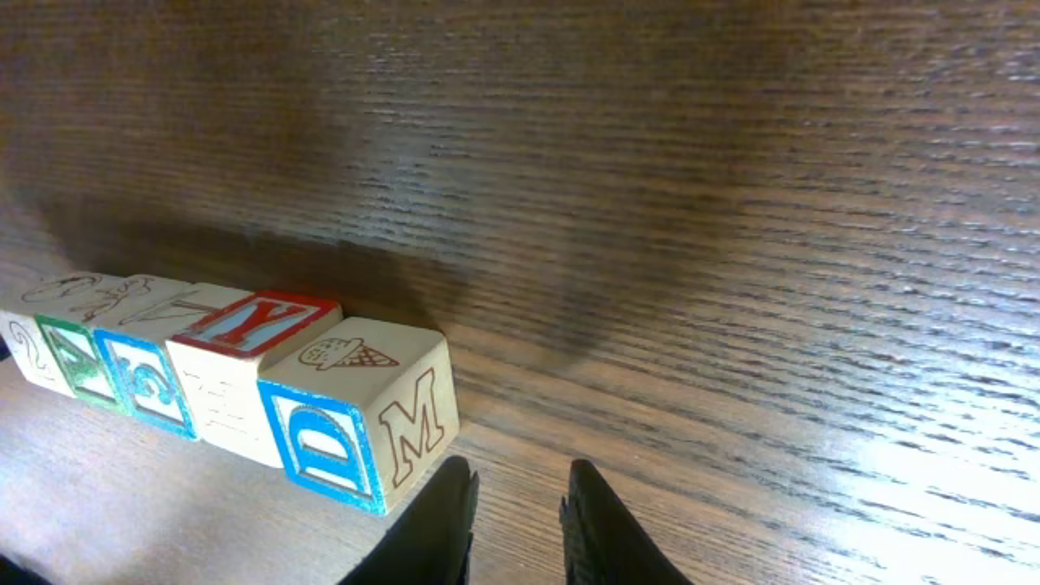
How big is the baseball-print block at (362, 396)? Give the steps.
True size ≈ 4.4 cm
Edge pixels: (339, 325), (397, 501)
Size in the image = sqrt((397 - 339)^2 + (501 - 325)^2) = 185 px
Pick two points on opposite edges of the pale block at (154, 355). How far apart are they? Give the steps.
True size ≈ 3.7 cm
Edge pixels: (133, 415), (178, 290)
Size in the image = sqrt((178 - 133)^2 + (415 - 290)^2) = 133 px
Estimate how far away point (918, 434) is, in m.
0.089
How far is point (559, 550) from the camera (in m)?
0.140
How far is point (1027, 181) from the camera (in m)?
0.070
